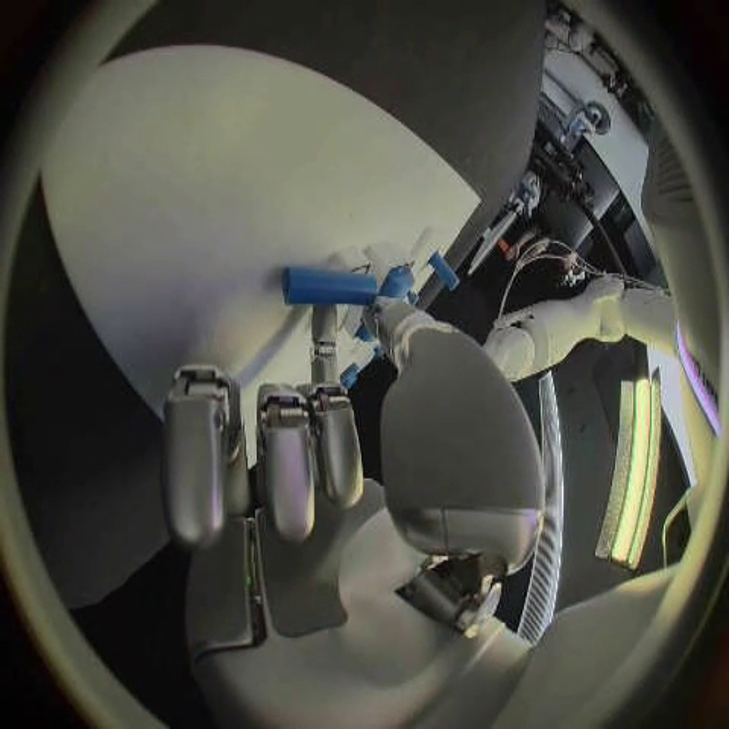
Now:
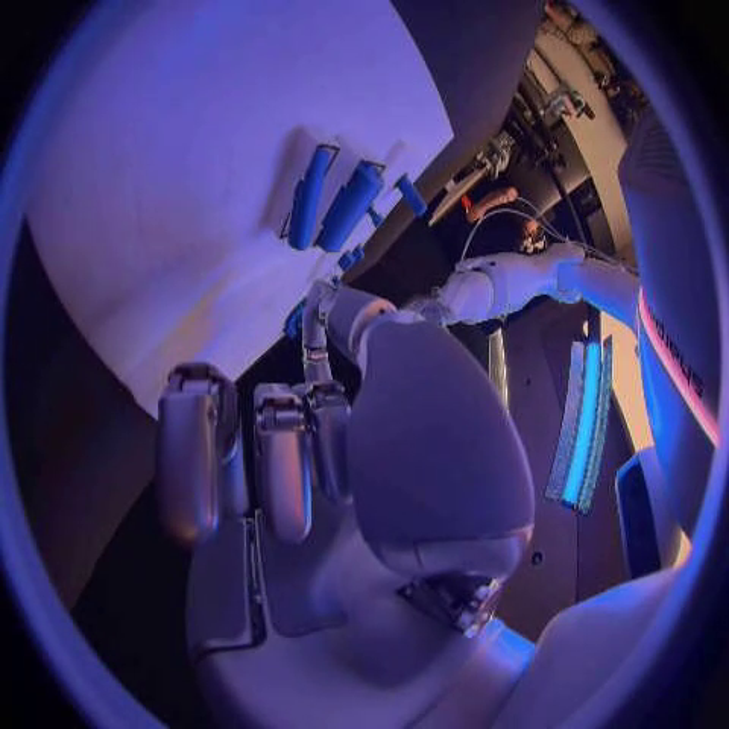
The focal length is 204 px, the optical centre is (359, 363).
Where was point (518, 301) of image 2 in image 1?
[561, 351]
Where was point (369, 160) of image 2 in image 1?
[398, 264]
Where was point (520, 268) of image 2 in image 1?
[559, 315]
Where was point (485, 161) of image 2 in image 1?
[517, 202]
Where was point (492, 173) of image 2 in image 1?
[526, 212]
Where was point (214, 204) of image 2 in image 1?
[270, 324]
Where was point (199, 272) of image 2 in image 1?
[259, 369]
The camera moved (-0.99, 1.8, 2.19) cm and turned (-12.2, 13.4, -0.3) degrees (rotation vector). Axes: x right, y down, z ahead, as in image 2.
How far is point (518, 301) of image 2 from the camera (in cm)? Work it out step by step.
Same point in image 1: (561, 351)
Lens distortion: too large to triangulate
Depth by eye ≈ 36.4 cm
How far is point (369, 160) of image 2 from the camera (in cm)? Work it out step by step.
Same point in image 1: (398, 264)
Lens distortion: too large to triangulate
Depth by eye ≈ 10.5 cm
